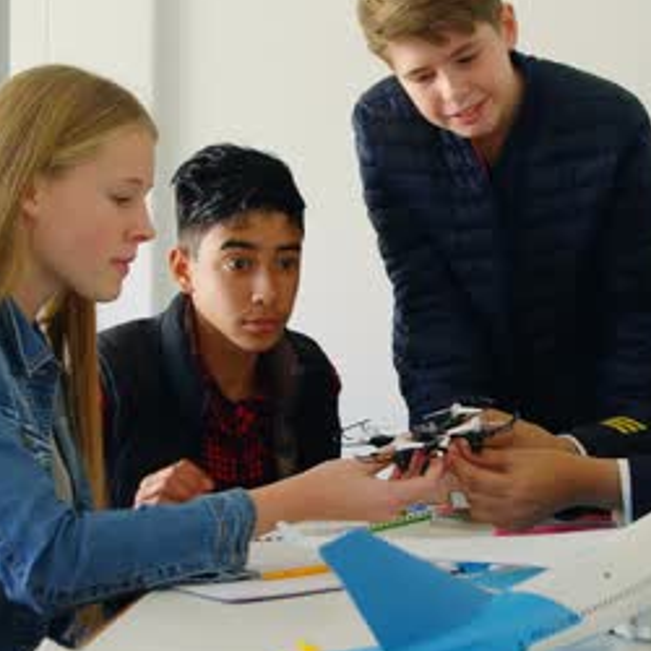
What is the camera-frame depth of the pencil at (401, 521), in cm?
182.1
